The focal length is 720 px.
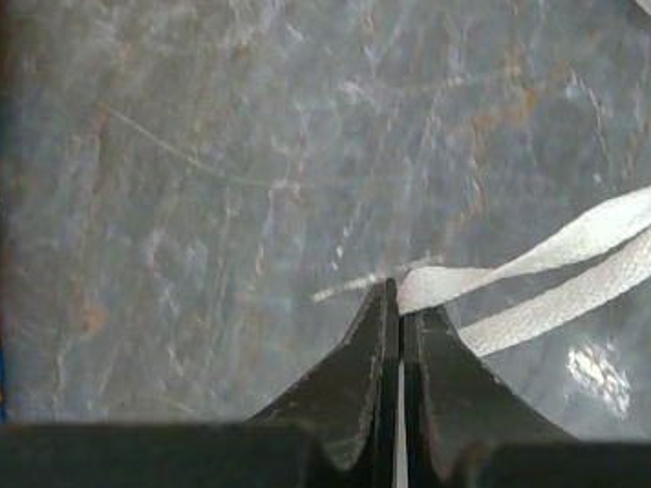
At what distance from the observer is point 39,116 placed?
419 millimetres

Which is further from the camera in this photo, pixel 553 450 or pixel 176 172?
pixel 176 172

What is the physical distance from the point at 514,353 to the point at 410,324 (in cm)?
19.9

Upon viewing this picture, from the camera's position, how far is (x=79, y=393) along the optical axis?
41.2cm

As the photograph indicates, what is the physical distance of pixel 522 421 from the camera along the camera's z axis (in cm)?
8.1

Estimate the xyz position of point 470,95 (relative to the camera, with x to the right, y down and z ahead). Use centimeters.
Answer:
(6.4, -6.5, 30.9)

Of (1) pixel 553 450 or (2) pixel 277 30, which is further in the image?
(2) pixel 277 30

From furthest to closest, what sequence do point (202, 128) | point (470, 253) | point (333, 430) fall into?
1. point (202, 128)
2. point (470, 253)
3. point (333, 430)

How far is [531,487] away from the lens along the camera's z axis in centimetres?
3.2

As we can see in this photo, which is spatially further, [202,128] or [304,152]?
[202,128]

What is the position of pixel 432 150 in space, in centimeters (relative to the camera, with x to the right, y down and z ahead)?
(4.8, -4.2, 31.8)

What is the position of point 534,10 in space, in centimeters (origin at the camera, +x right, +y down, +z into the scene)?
(9.0, -10.1, 29.5)

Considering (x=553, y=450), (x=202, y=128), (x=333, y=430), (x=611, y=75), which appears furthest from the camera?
(x=202, y=128)

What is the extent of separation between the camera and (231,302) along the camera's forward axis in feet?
1.205

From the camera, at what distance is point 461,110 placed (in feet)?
1.020

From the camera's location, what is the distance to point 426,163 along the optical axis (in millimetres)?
319

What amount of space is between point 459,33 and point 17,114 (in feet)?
0.859

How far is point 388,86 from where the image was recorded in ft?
1.070

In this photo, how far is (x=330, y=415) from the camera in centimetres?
8.3

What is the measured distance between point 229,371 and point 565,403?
16.5 cm

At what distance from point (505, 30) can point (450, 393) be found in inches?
9.72

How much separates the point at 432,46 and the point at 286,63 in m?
0.075

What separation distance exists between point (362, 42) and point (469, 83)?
0.056 m
